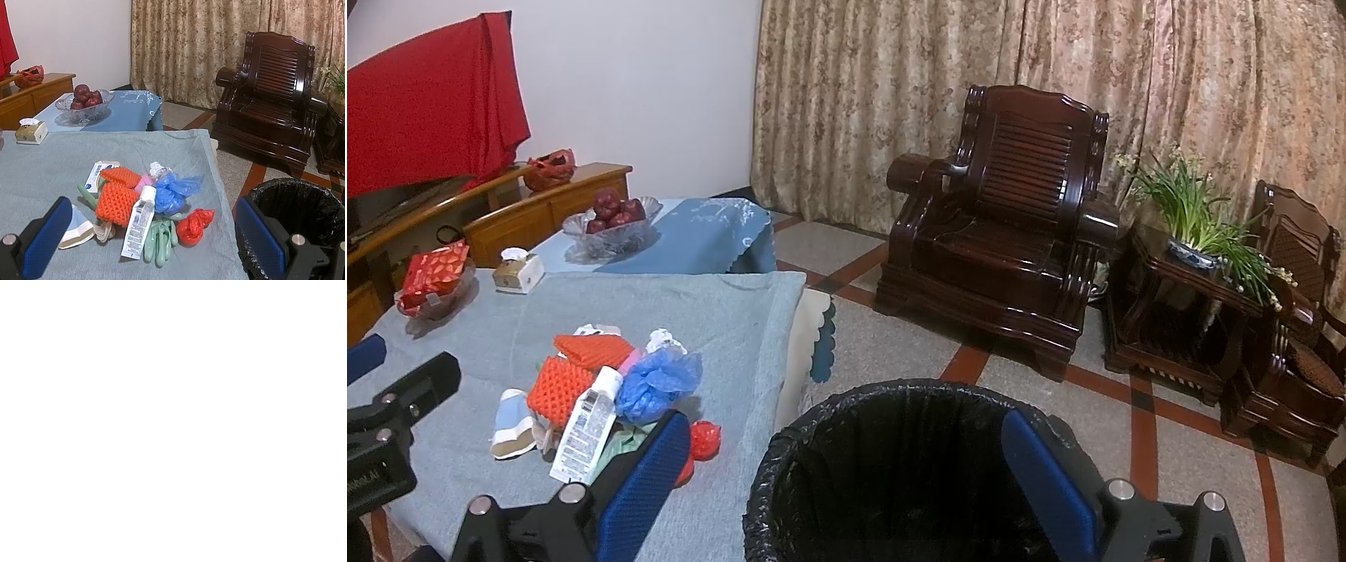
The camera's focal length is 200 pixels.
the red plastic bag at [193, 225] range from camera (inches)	13.1
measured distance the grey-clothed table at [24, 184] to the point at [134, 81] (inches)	99.0
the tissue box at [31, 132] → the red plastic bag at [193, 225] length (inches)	25.3
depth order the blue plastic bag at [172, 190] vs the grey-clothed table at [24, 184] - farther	grey-clothed table
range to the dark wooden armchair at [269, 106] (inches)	62.3
